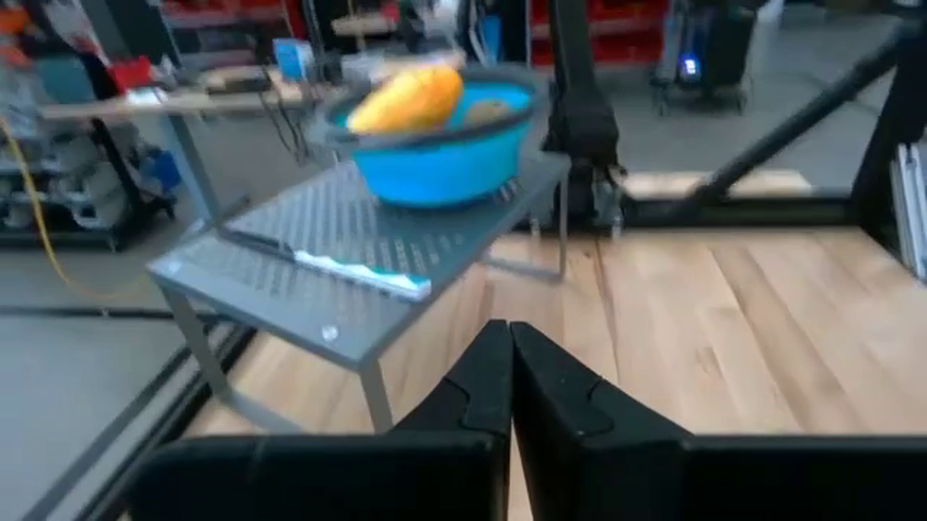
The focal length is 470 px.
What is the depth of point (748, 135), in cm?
306.1
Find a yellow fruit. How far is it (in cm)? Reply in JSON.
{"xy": [410, 106], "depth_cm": 38.2}
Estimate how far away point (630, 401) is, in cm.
6.8
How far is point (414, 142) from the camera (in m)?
0.330
